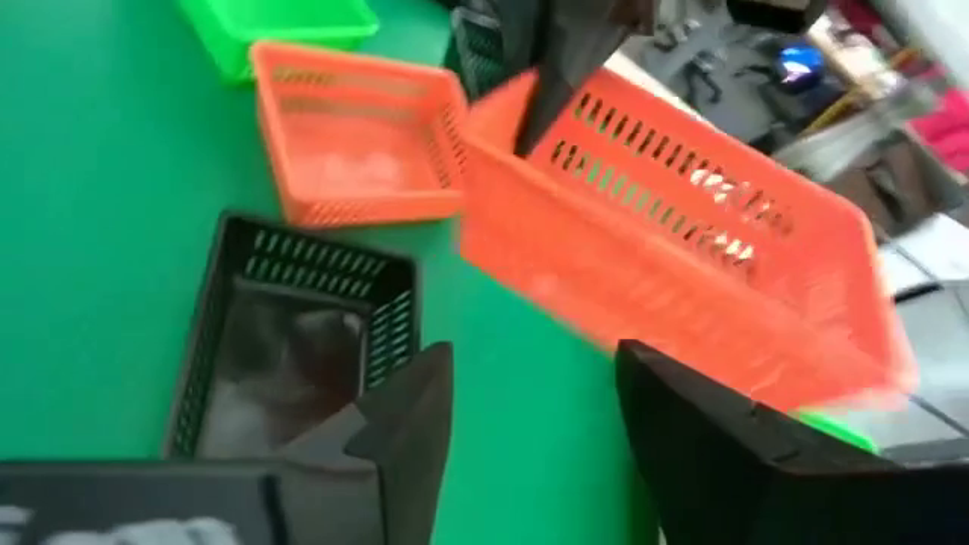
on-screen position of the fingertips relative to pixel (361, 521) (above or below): above
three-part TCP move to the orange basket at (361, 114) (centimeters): left by 11, up by 4, forward by 30
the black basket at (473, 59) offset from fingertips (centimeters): left by 2, up by 8, forward by 39
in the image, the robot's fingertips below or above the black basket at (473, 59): below
